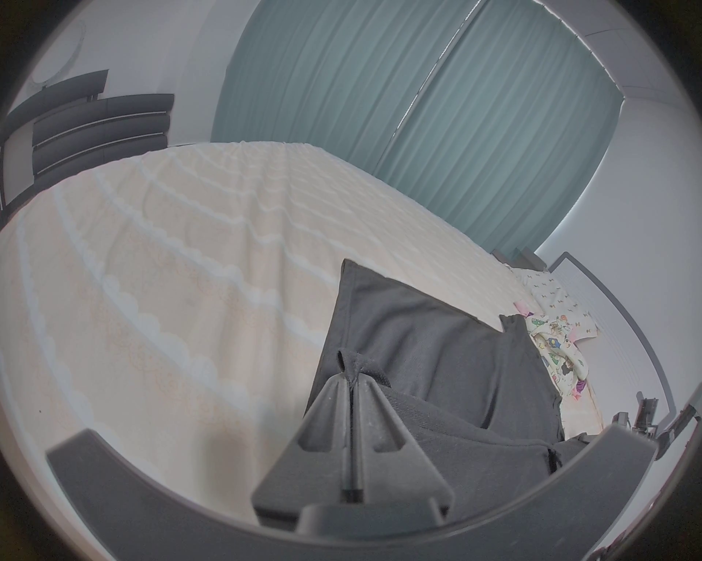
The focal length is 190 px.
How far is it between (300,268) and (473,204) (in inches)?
65.12

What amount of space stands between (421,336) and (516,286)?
103.5 cm

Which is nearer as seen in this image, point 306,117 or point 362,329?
point 362,329

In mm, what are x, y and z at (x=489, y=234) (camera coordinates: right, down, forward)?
(1243, -410, 1432)

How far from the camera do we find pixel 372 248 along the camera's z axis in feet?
1.060

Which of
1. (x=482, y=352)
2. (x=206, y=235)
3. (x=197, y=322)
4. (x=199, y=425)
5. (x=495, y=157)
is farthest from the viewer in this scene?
(x=495, y=157)

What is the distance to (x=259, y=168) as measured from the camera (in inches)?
14.56

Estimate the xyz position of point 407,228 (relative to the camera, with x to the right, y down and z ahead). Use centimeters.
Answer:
(16.6, -14.9, 52.3)

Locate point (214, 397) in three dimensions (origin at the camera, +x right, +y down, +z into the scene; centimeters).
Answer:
(-8.3, 7.2, 9.0)

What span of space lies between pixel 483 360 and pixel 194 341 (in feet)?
1.121

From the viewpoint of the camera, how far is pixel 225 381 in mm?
100

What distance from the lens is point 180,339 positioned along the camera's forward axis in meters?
0.101

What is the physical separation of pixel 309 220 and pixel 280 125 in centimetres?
166.4

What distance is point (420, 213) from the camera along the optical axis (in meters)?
0.849

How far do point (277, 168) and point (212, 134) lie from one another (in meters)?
1.953

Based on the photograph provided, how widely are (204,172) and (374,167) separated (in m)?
1.362

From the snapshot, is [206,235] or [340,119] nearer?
[206,235]

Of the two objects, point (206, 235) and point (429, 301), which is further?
point (429, 301)

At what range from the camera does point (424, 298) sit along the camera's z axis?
269 millimetres

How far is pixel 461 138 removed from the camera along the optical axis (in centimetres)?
105.9

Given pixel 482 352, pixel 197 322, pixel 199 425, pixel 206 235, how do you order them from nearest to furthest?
pixel 199 425, pixel 197 322, pixel 206 235, pixel 482 352

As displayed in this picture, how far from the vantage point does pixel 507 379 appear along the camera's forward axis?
0.220m

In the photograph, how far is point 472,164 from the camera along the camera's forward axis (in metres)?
1.143
